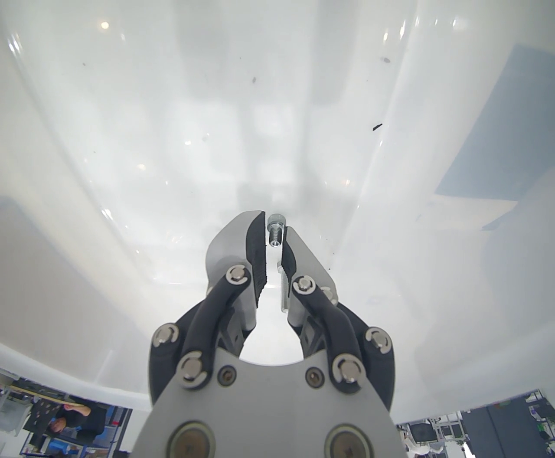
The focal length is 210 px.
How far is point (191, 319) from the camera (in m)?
0.078
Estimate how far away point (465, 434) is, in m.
3.037
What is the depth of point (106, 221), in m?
0.152
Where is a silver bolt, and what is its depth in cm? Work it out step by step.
Pixel: (276, 221)
Edges: (273, 247), (277, 213)
Apparent size = √((277 − 273)² + (247 − 213)²) = 34 px
Physical size ≈ 2.3 cm
Depth = focal length × physical size ÷ apparent size = 210 × 2.3 ÷ 34 = 14.2 cm
